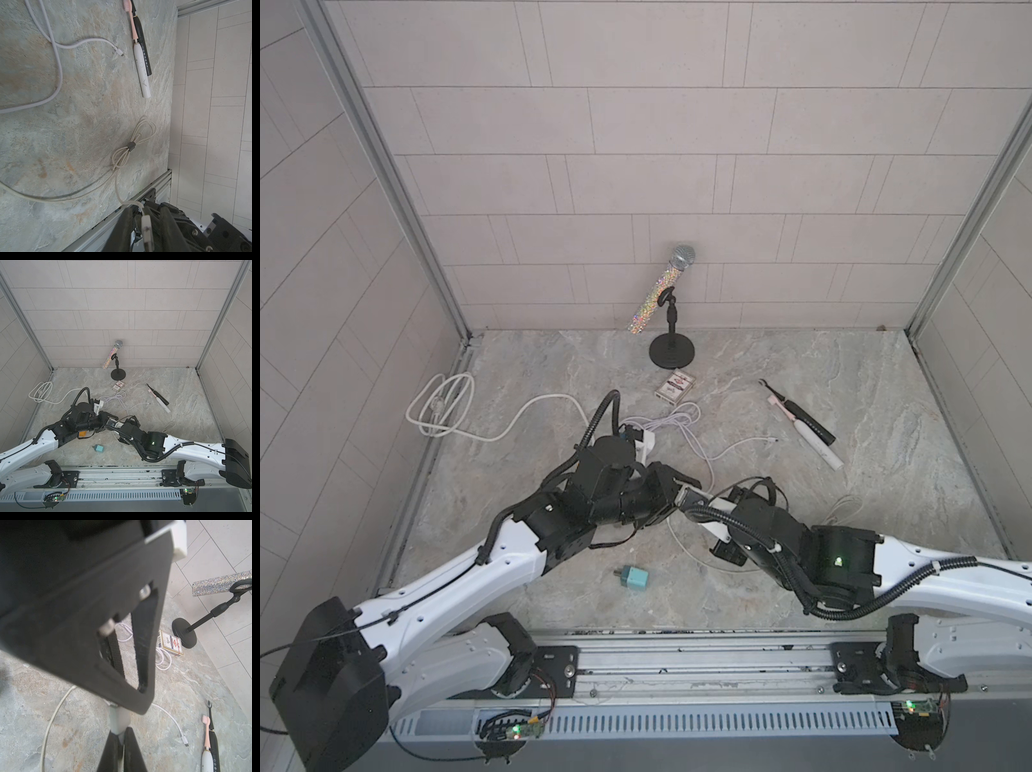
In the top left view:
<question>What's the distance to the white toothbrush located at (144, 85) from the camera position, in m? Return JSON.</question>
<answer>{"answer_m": 0.406}</answer>
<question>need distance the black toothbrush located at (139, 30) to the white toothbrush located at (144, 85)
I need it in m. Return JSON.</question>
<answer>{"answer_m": 0.124}</answer>
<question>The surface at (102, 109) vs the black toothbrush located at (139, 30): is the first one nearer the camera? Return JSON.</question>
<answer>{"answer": true}</answer>
